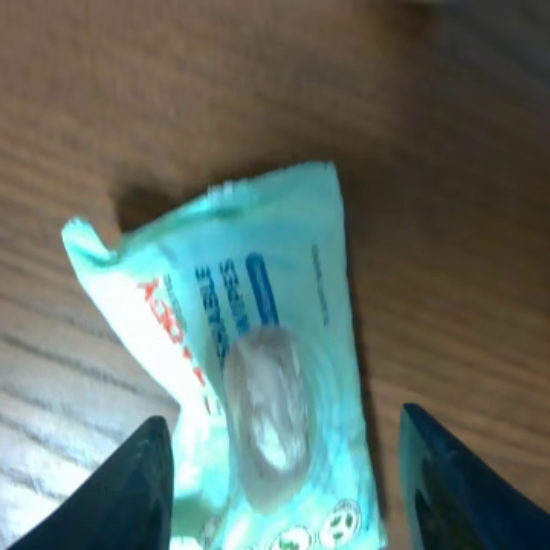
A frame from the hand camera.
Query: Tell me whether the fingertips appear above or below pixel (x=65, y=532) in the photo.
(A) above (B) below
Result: A
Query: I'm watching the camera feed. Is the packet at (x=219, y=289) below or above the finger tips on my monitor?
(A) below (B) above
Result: B
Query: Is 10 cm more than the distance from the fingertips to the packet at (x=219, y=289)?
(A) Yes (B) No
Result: A
